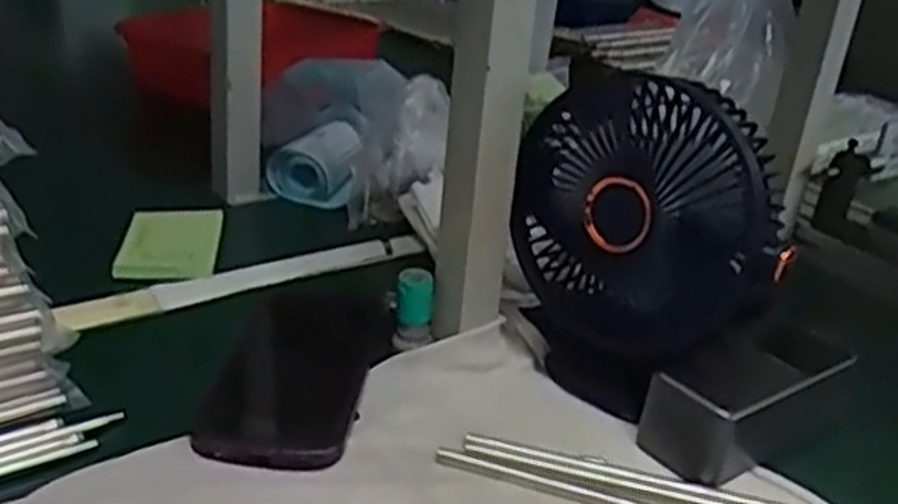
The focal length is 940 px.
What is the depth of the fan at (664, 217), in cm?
52.6
